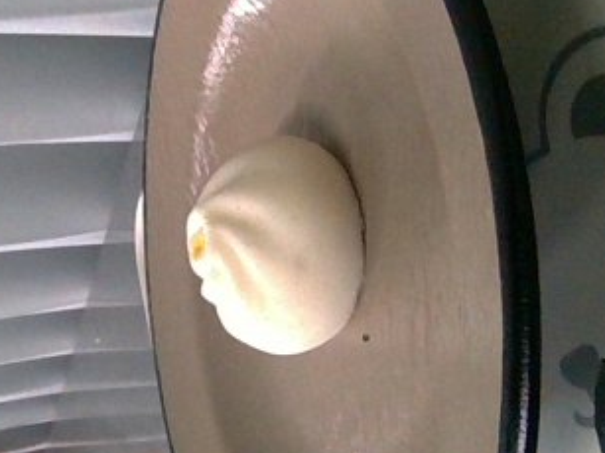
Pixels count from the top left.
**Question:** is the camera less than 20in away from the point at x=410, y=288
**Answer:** Yes.

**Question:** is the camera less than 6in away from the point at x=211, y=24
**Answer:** No.

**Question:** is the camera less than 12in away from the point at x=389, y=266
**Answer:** Yes.

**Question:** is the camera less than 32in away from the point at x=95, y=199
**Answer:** Yes.

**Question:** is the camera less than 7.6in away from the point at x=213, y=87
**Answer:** No.

